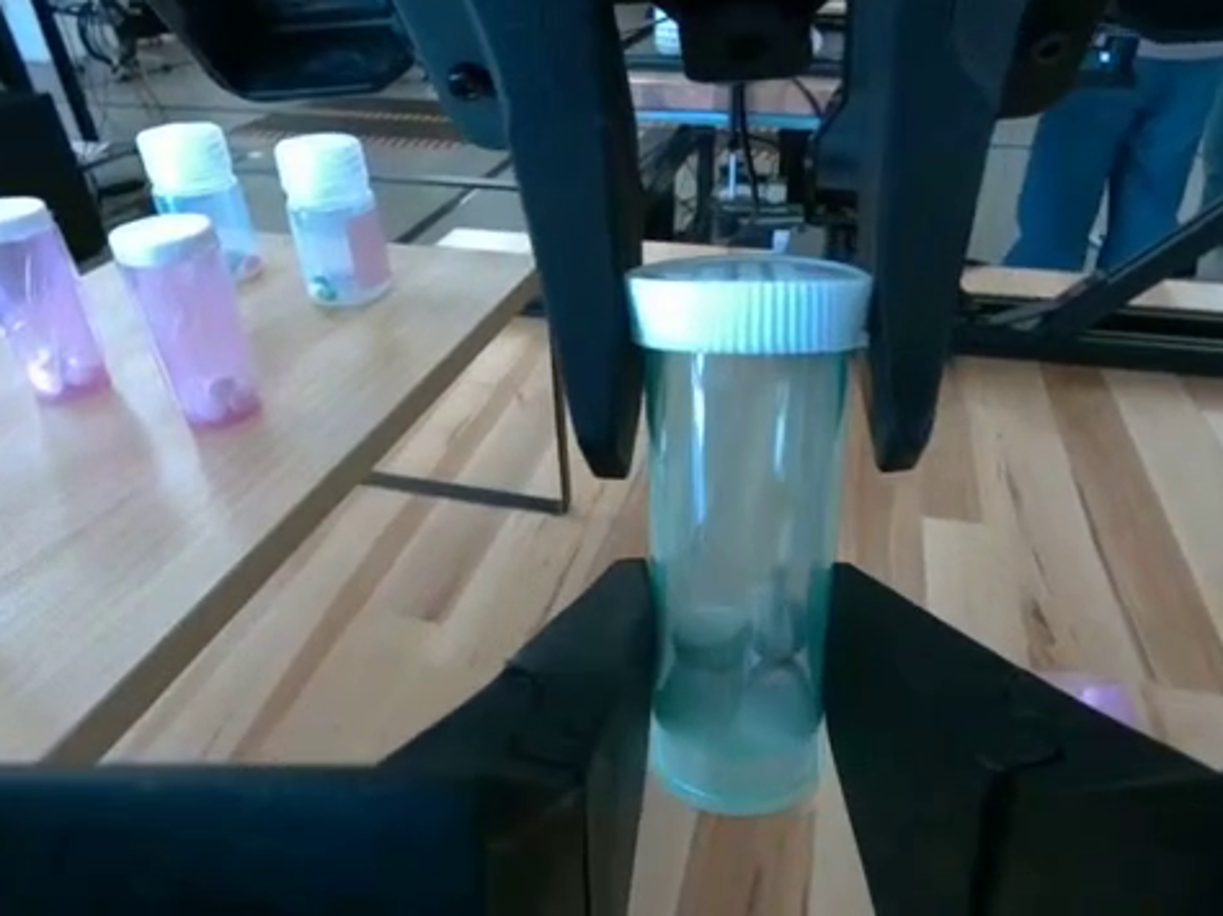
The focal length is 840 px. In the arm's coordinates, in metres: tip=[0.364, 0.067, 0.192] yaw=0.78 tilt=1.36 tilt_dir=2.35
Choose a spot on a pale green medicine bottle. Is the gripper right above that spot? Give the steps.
Pale green medicine bottle: at (741, 581)
Spot straight below the gripper: (748, 604)
Offset right in the image ≈ -0.002 m
Offset up in the image ≈ -0.012 m (as if seen from straight overhead; perspective puts the point's pixel above the landing spot)
Image right, in the arm's axes = (cos(yaw), sin(yaw)) = (cos(0.78), sin(0.78)) = (0.711, 0.703)
Image up, in the arm's axes = (-sin(yaw), cos(yaw)) = (-0.703, 0.711)
Move = offset right × image right + offset up × image up = -0.002 × (0.711, 0.703) + (-0.012) × (-0.703, 0.711) = (0.007, -0.010) m
New position = tip + move = (0.364, 0.067) + (0.007, -0.010) = (0.371, 0.057) m
Distance to move = √(0.007² + (-0.010)²) = 0.012 m
Lined up (within 0.02 m)? 0.012 < 0.02, so yes
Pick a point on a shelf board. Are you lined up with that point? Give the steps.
Shelf board: at (228, 478)
Spot straight below the gripper: (748, 604)
Offset right in the image ≈ -0.139 m
Offset up in the image ≈ 0.117 m
Image right, in the arm's axes = (cos(yaw), sin(yaw)) = (cos(0.78), sin(0.78)) = (0.711, 0.703)
Image up, in the arm's axes = (-sin(yaw), cos(yaw)) = (-0.703, 0.711)
Move = offset right × image right + offset up × image up = -0.139 × (0.711, 0.703) + 0.117 × (-0.703, 0.711) = (-0.181, -0.015) m
New position = tip + move = (0.364, 0.067) + (-0.181, -0.015) = (0.183, 0.052) m
Distance to move = √((-0.181)² + (-0.015)²) = 0.182 m
Lined up (within 0.02 m)? 0.182 ≥ 0.02, so no
